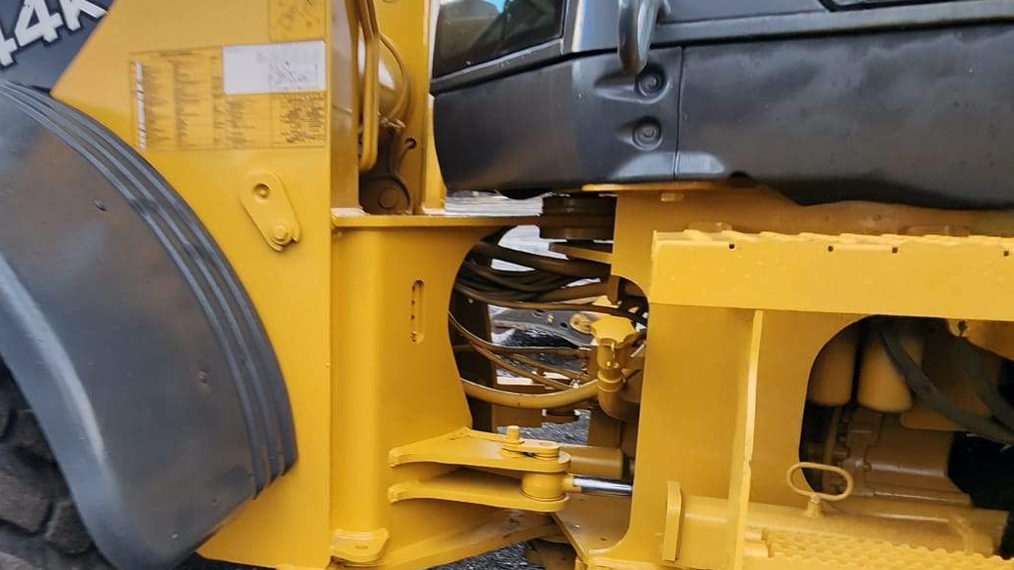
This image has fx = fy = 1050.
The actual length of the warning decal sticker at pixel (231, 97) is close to 0.40 metres.
